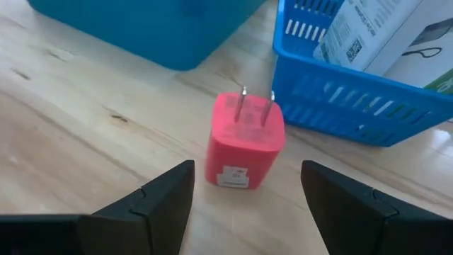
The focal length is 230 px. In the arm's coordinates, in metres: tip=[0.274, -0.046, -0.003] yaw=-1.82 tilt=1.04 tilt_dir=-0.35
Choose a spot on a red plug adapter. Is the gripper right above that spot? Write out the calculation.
Red plug adapter: pixel (243, 140)
Spot straight below the gripper: (249, 168)
Gap right in the image ≈ -0.007 m
Gap up in the image ≈ 0.006 m
Image right, in the arm's axes = (cos(yaw), sin(yaw)) = (cos(-1.82), sin(-1.82)) = (-0.247, -0.969)
Image up, in the arm's axes = (-sin(yaw), cos(yaw)) = (0.969, -0.247)
Move = gap right × image right + gap up × image up = -0.007 × (-0.247, -0.969) + 0.006 × (0.969, -0.247) = (0.008, 0.005) m
Target = tip + move = (0.274, -0.046) + (0.008, 0.005) = (0.282, -0.041) m
Length of the move = √(0.008² + 0.005²) = 0.009 m
Lined up (within 0.02 m)? 0.009 < 0.02, so yes
